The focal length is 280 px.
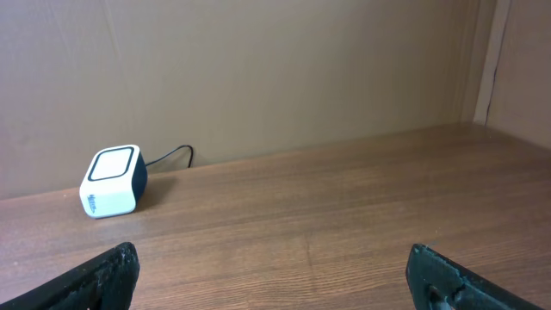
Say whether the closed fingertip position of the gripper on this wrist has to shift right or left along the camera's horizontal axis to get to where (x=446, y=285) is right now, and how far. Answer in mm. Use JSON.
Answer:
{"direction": "right", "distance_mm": 46}

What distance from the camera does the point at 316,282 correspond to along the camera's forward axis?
0.310 metres

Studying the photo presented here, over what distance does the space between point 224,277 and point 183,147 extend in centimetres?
36.6

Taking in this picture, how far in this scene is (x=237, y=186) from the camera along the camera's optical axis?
529mm

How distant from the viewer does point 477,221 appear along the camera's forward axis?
36.4cm

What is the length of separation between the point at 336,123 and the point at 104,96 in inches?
19.67

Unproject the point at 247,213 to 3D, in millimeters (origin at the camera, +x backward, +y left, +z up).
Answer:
(-446, 41, -94)

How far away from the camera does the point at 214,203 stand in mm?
486

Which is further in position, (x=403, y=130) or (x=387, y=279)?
(x=403, y=130)

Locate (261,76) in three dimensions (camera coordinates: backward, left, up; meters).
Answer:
(-0.586, 0.024, 0.163)

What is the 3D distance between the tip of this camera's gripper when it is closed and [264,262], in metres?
0.272

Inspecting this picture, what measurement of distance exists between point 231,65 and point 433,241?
0.466m

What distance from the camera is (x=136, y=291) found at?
1.088 ft

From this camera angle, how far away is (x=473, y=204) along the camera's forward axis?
1.296ft

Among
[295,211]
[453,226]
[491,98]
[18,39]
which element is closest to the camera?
[453,226]

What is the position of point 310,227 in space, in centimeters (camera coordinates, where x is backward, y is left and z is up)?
(-39.6, -5.3, -10.5)

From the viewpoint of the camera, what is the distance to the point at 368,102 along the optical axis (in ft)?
2.069

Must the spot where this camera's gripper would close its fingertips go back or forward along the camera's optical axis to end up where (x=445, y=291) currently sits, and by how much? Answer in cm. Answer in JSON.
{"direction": "back", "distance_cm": 2.1}

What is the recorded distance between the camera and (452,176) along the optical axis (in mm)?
465

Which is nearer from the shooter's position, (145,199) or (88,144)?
(145,199)

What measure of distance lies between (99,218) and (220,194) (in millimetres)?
217

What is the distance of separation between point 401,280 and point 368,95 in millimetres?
429

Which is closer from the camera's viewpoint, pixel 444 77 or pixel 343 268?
pixel 343 268

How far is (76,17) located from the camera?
1.680 ft

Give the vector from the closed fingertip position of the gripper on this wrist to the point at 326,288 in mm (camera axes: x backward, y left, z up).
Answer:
(-207, -58, -111)

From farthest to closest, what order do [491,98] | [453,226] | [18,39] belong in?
[491,98] → [18,39] → [453,226]

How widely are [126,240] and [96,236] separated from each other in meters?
0.061
